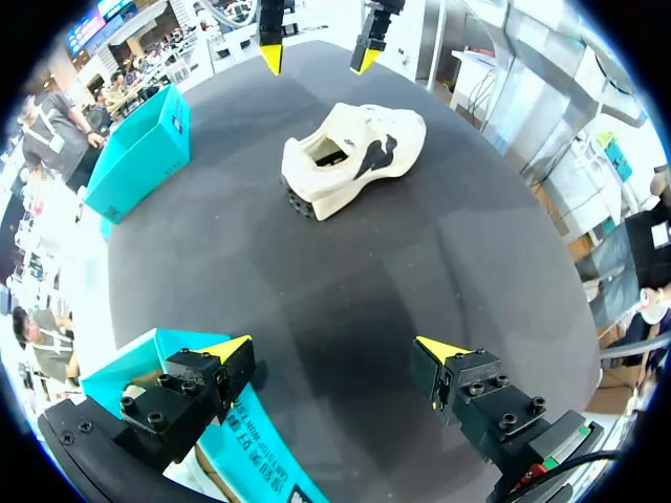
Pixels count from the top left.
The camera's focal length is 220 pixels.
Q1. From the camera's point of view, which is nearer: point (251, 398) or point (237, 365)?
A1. Point (237, 365).

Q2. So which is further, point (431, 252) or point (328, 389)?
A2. Point (431, 252).

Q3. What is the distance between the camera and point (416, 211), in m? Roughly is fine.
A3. 0.33 m.

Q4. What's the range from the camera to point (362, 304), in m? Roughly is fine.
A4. 0.29 m.

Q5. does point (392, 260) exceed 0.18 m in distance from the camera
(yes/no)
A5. Yes.

